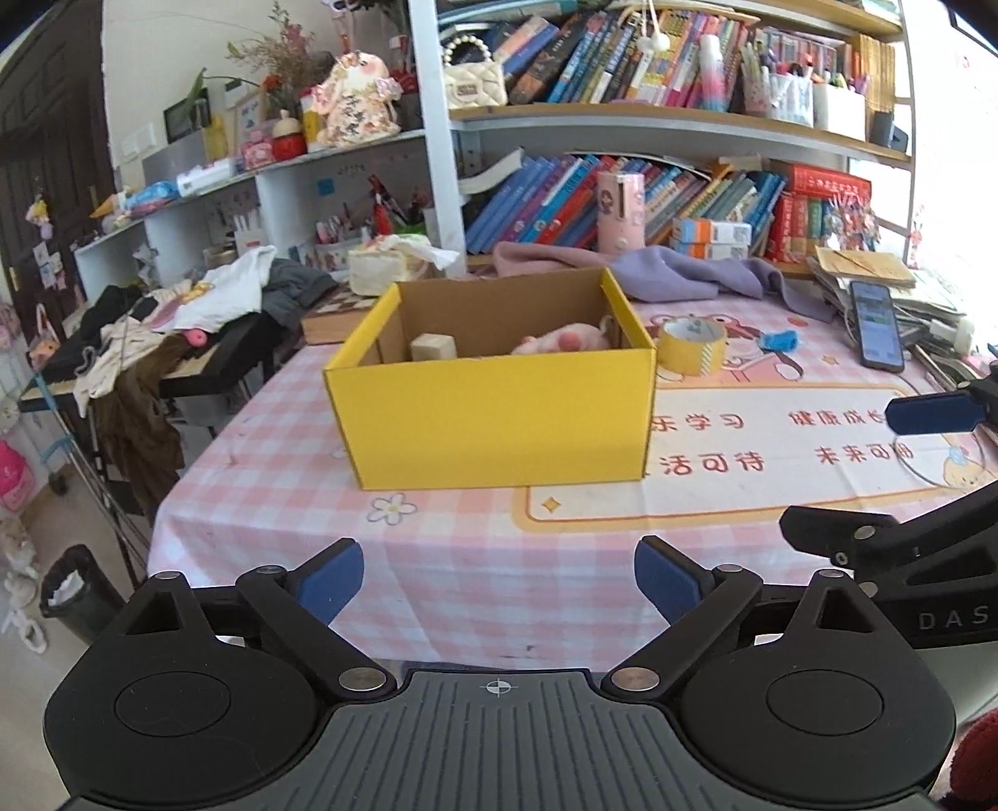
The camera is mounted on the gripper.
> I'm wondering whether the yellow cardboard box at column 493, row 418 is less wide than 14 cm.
No
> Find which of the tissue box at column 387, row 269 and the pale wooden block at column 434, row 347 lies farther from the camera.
The tissue box
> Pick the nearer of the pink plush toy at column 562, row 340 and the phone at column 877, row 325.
The pink plush toy
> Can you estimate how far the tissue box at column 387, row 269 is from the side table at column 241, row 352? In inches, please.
About 11.4 in
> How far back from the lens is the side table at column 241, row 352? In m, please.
About 0.685 m
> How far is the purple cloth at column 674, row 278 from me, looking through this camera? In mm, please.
About 682 mm
